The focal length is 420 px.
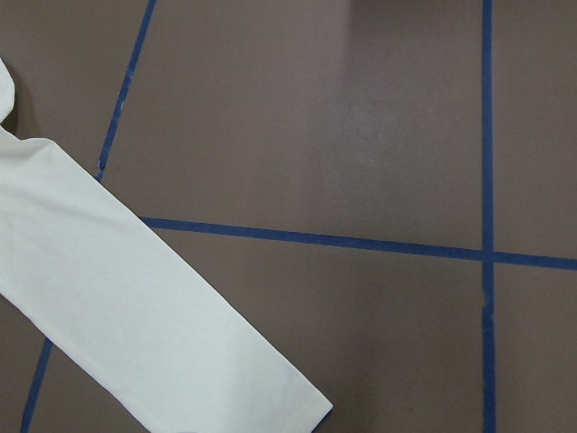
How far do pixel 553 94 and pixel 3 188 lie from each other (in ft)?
1.950

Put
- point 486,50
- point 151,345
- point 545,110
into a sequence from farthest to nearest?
point 486,50
point 545,110
point 151,345

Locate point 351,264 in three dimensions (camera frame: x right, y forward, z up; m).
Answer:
(0.058, 0.390, -0.046)

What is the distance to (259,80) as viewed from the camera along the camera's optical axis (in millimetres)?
466

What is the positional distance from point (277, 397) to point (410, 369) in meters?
0.118

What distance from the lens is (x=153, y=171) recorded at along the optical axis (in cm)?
44.7

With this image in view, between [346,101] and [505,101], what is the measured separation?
16.0 cm

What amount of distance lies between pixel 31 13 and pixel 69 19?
62mm

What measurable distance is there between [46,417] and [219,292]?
0.193m

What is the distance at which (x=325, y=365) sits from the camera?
1.200ft

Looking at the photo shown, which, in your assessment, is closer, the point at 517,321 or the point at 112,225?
the point at 517,321

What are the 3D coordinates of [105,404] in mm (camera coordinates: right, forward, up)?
(-168, 378, -172)

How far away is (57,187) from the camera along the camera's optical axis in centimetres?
45.4

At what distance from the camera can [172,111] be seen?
0.468 meters

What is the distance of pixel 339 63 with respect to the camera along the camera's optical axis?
0.460m

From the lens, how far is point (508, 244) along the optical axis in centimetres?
37.9

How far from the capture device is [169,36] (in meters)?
0.502

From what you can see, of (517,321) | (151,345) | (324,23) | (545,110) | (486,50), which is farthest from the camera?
(324,23)

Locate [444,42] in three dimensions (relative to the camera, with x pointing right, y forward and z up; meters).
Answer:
(0.169, 0.452, 0.187)

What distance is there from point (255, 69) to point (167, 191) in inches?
6.72

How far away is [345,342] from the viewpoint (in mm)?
370

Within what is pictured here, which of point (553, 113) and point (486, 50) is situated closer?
point (553, 113)

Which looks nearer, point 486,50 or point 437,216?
point 437,216
